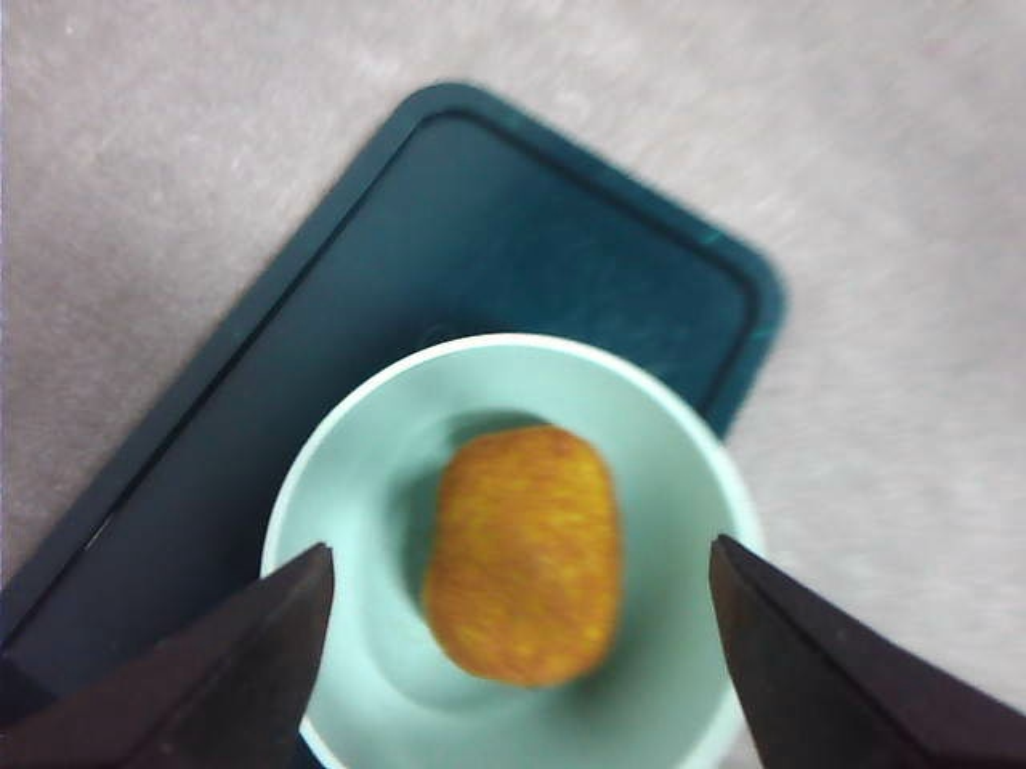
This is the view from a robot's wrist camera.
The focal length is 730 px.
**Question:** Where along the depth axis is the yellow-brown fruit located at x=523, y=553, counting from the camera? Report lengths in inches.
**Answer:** approx. 7.5 inches

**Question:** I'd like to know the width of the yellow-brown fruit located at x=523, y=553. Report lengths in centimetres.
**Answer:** approx. 5.2 centimetres

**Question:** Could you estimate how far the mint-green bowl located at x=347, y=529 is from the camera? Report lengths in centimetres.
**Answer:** approx. 21.1 centimetres

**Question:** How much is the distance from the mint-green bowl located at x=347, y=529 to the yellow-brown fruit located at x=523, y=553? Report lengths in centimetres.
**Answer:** approx. 5.5 centimetres

